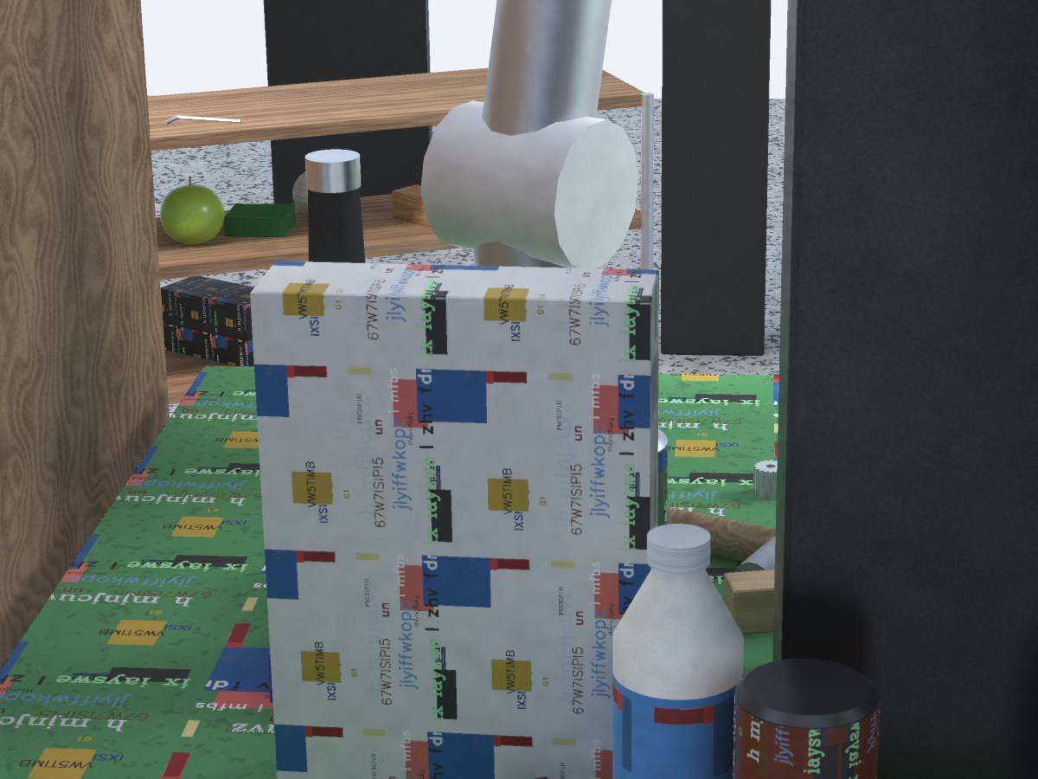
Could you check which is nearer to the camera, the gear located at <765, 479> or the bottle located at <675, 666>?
The bottle.

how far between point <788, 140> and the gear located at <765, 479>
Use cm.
48.1 centimetres.

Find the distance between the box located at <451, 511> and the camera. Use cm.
116.4 centimetres.

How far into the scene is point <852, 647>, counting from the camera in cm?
112.1 centimetres.

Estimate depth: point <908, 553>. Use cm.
110.2 centimetres.

